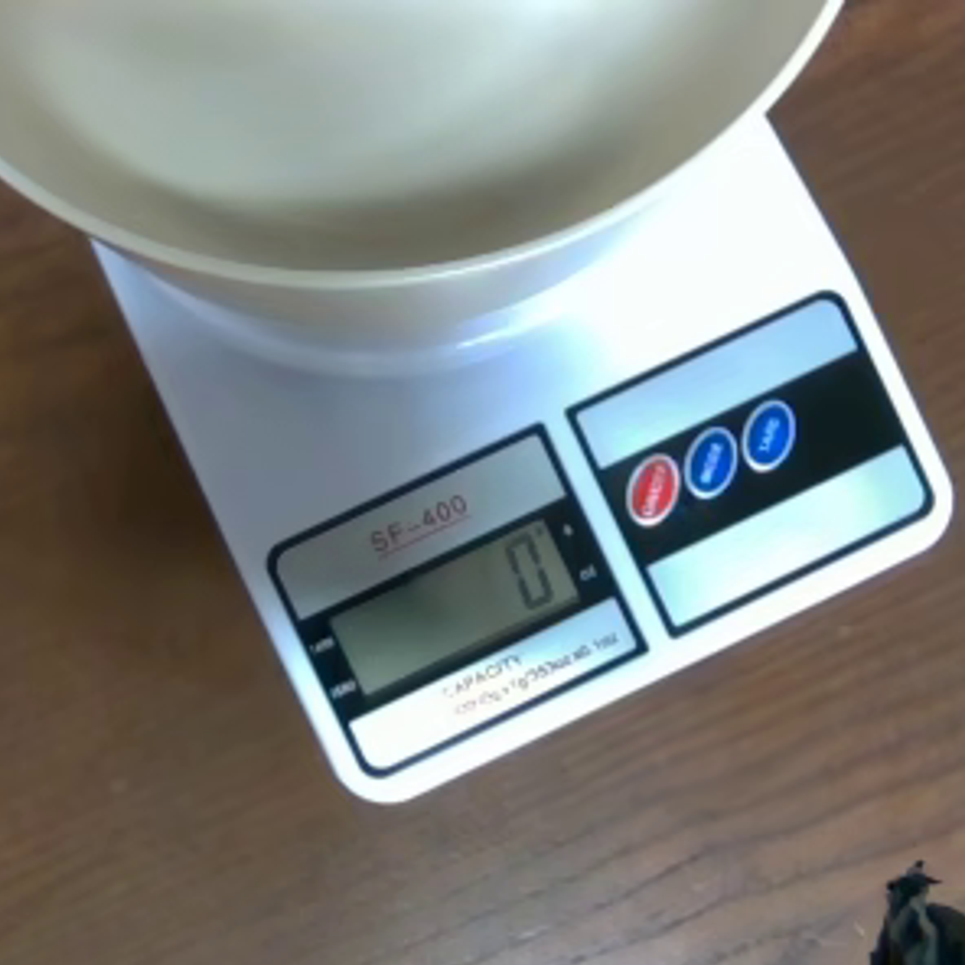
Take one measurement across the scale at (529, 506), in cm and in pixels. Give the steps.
Actual span ~ 15.1 cm
Opposite edges: (227, 537), (843, 254)
Apparent span = sqrt((843 - 227)**2 + (537 - 254)**2) = 678 px
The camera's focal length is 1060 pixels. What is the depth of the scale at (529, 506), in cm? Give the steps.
Depth = focal length * actual span / apparent span = 1060 * 15.1 / 678 = 23.6 cm
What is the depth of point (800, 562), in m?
0.233
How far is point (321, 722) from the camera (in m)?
0.229
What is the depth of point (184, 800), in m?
0.244
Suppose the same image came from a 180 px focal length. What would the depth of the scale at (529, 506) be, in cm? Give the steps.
Depth = focal length * actual span / apparent span = 180 * 15.1 / 678 = 4.0 cm
